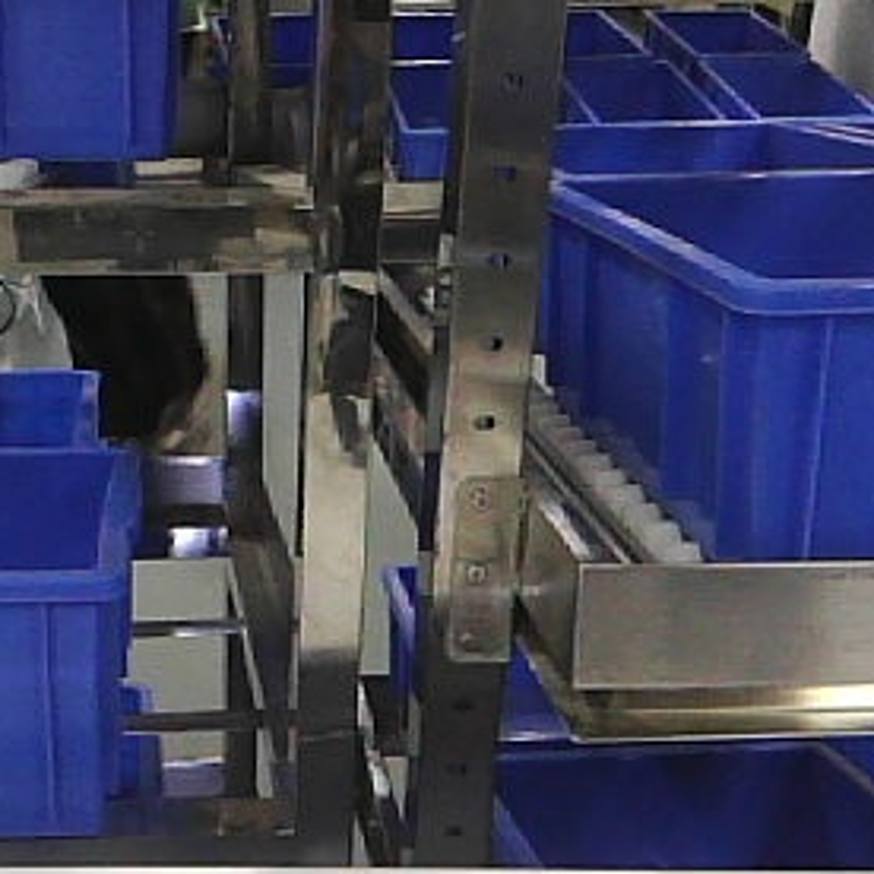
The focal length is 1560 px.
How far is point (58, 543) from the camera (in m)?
1.239
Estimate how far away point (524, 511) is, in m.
0.921
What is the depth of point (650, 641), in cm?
82.2
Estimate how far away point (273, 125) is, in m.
1.504
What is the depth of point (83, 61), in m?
1.198
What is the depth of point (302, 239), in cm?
83.1
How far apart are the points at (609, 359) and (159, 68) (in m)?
0.421
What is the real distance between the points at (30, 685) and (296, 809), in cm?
20.9
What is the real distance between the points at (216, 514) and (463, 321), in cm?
84.2
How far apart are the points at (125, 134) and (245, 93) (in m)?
0.324
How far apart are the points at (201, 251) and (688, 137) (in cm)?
103.4
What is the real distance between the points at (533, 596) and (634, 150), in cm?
88.5
